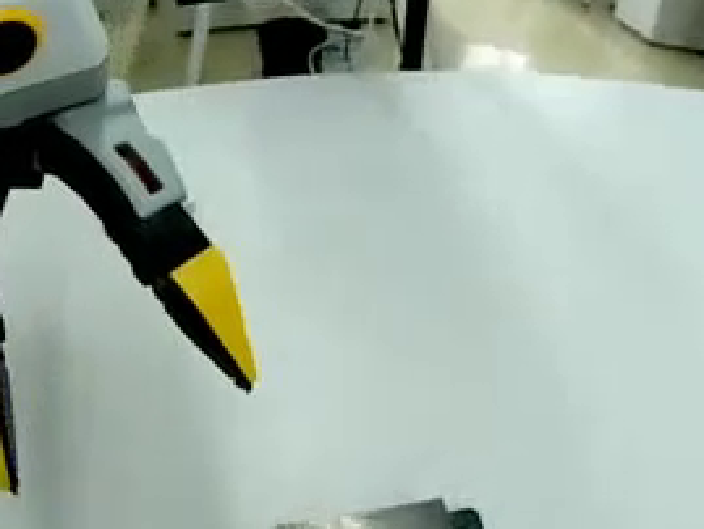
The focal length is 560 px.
### Depth to pixel 509,412, please. Use centimeters.
32.7 centimeters.

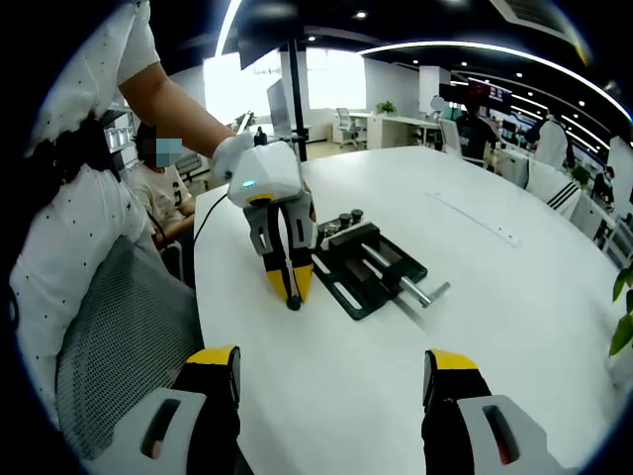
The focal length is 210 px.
### Depth to pixel 466,164, please. Use centimeters.
75.5 centimeters.

